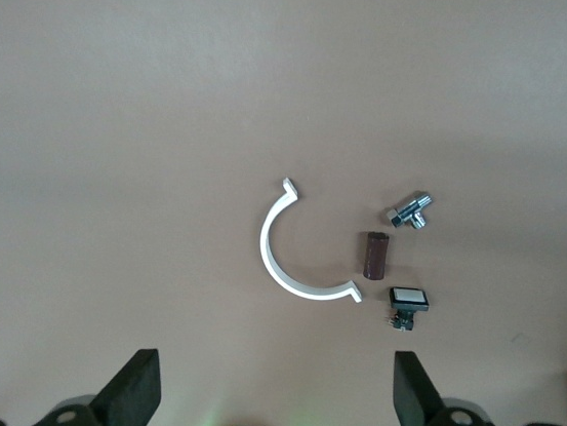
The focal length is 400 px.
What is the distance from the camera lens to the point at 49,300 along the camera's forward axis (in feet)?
2.100

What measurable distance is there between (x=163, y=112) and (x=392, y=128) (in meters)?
0.297

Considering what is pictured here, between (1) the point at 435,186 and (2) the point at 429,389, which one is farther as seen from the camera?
(1) the point at 435,186

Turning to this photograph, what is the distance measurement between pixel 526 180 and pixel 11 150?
70.0 cm

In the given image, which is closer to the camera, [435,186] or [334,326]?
[435,186]

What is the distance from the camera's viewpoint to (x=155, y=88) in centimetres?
52.2

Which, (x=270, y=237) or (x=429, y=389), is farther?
(x=270, y=237)

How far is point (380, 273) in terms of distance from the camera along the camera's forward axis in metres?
0.534

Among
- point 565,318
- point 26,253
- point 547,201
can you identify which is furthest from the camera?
point 26,253

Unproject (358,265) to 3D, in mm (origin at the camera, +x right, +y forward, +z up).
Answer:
(107, 562, -75)

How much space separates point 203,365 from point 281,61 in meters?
0.478

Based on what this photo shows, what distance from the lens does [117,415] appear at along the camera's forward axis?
119 mm

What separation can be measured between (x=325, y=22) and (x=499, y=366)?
55.3cm

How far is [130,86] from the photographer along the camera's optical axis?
525mm

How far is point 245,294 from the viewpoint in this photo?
0.596m

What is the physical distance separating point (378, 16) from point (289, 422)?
2.045 feet

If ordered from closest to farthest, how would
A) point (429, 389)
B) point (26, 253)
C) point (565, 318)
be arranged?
1. point (429, 389)
2. point (565, 318)
3. point (26, 253)

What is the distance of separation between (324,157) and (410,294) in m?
0.226

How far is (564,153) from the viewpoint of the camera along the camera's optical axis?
485 millimetres

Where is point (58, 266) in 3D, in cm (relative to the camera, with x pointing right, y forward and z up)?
(-34.3, 61.9, -8.2)

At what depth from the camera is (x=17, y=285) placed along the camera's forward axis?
0.638 meters

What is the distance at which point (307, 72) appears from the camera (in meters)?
0.494

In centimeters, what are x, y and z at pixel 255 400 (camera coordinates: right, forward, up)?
(-4.6, 65.3, -31.2)
